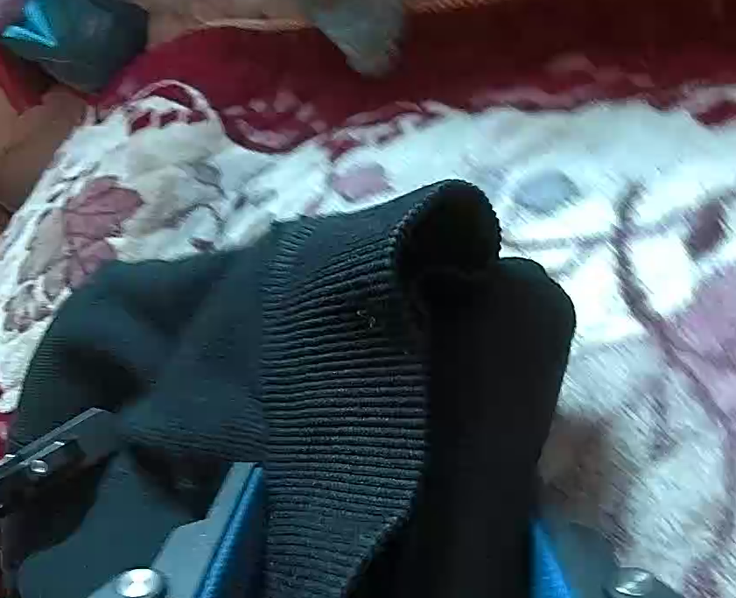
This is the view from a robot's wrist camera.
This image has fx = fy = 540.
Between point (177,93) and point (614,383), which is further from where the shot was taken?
Point (177,93).
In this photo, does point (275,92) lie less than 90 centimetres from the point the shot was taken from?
Yes.
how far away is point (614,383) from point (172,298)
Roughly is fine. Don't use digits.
Seventeen centimetres.
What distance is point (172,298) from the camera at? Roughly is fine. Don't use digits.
Twenty-one centimetres.
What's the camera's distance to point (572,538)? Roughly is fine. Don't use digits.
Nine centimetres.
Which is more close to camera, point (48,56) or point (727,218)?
Point (727,218).
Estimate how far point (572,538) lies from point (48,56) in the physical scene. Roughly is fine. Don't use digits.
One hundred one centimetres.
